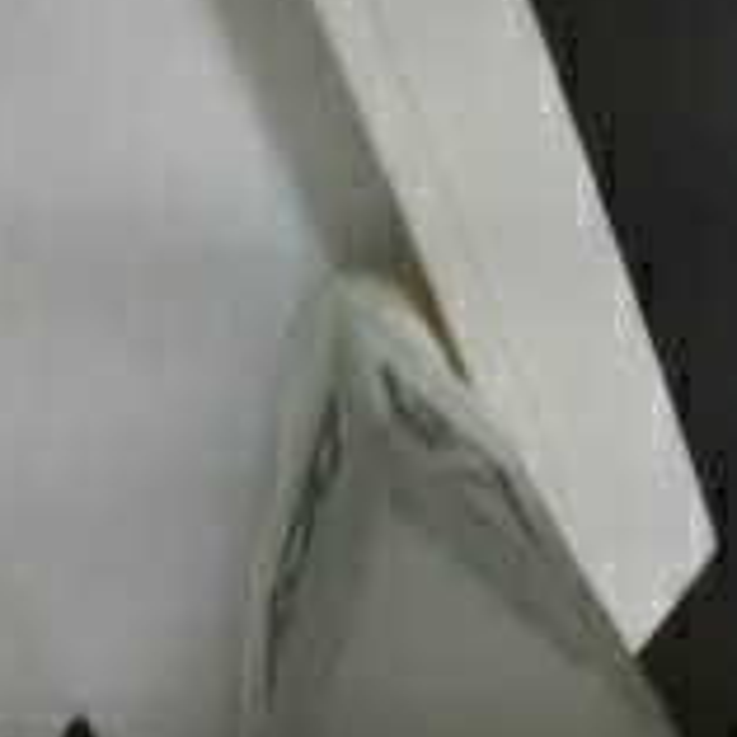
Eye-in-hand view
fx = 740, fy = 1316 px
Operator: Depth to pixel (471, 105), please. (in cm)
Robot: about 12.3 centimeters
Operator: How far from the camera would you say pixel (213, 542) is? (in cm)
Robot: about 15.6 centimeters
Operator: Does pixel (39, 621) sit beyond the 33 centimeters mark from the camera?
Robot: nope
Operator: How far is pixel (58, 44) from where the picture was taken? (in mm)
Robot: about 141 millimeters
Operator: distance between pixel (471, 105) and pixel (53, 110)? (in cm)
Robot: about 8.0 centimeters
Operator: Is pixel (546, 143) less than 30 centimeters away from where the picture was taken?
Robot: yep
